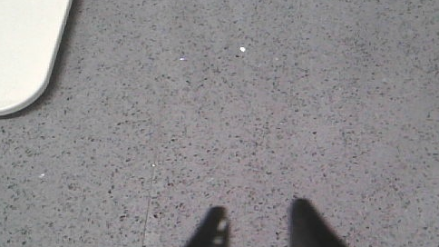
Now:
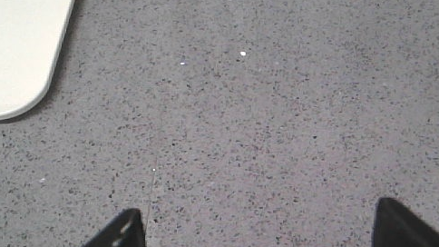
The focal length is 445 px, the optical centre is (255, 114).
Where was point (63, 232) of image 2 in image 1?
[62, 227]
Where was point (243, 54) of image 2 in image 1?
[243, 49]
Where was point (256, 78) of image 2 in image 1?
[255, 74]
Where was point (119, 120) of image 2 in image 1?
[118, 116]
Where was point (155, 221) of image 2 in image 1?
[155, 216]
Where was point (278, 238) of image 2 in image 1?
[277, 233]
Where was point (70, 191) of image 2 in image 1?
[69, 186]
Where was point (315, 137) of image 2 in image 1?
[314, 133]
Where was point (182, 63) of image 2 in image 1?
[182, 58]
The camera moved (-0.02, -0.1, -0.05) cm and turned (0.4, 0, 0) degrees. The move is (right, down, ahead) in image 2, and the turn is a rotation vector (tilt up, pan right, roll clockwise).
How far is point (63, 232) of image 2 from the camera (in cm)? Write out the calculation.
Match in image 1: (62, 227)
Lens distortion: small
Corrected for the turn = (62, 227) rotated by (-0.4, 0, 0) degrees = (62, 230)
Disparity in y = 230 - 232 = -2 px, too small to triangulate
Depth by eye ~ 29.8 cm
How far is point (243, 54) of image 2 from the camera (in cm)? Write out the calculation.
Match in image 1: (243, 49)
Lens distortion: small
Corrected for the turn = (243, 49) rotated by (-0.4, 0, 0) degrees = (243, 52)
Disparity in y = 52 - 54 = -2 px, too small to triangulate
Depth by eye ~ 39.3 cm
